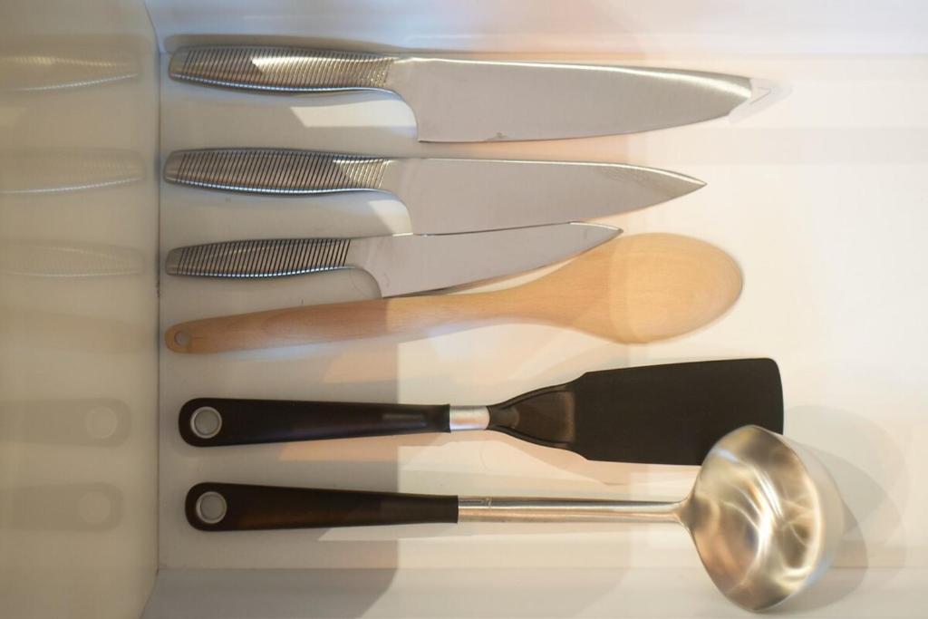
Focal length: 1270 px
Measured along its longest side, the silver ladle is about 13.8 inches.
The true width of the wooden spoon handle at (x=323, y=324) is 0.7 inches.
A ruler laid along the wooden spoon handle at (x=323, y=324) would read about 7.0 inches.
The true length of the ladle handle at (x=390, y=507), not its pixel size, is 10.2 inches.
